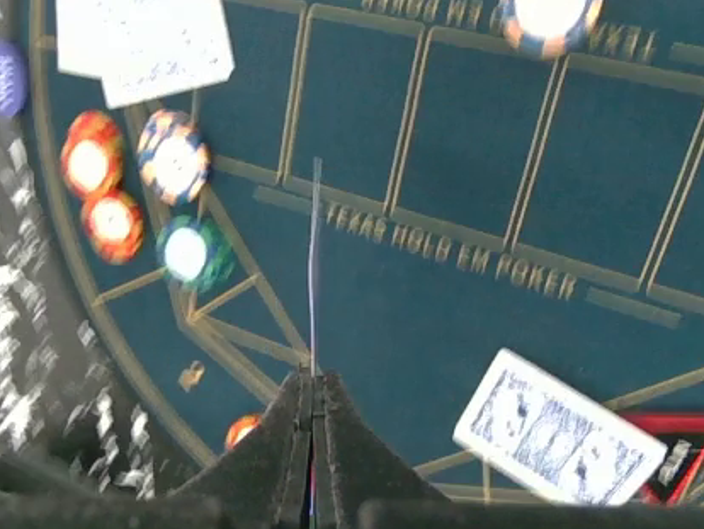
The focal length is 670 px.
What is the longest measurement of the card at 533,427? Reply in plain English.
9.0 centimetres.

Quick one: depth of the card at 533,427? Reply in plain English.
34.2 centimetres.

